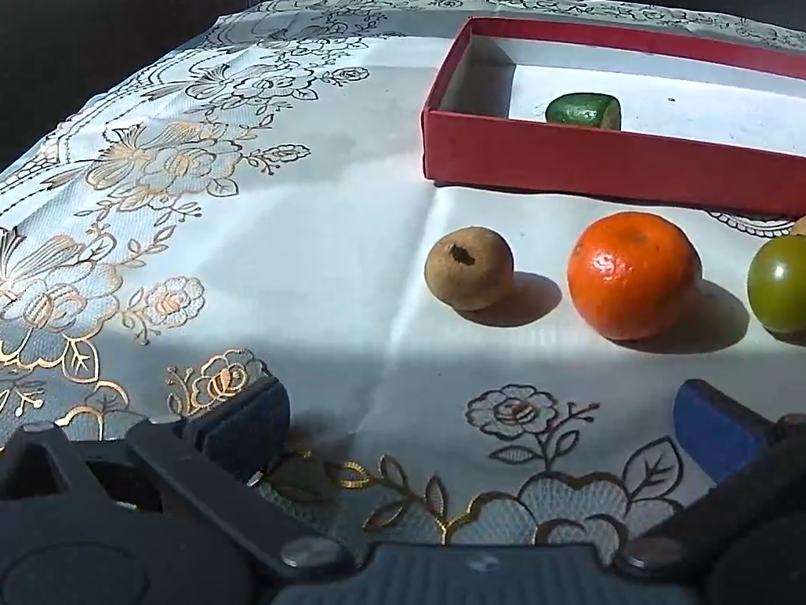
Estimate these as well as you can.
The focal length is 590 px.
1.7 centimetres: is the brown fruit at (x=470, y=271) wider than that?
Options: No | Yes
Yes

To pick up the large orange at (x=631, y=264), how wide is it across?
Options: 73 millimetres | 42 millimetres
42 millimetres

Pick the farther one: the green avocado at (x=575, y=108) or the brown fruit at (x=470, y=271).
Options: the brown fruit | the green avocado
the green avocado

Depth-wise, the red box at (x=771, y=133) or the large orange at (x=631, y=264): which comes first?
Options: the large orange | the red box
the large orange

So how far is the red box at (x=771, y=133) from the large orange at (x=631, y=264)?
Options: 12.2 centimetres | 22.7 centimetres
22.7 centimetres

